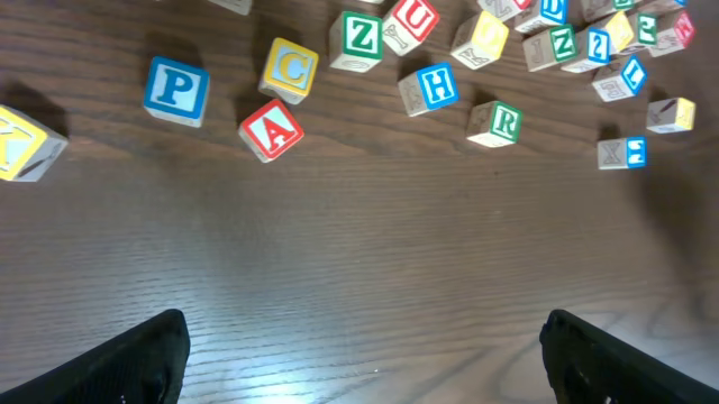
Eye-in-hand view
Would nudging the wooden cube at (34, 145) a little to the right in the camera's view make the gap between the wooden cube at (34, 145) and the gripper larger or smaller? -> Smaller.
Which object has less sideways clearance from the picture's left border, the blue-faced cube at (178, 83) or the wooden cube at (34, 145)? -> The wooden cube.
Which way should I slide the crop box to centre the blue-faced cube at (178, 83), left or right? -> Left.
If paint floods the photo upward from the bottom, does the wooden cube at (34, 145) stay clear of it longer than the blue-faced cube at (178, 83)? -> No.
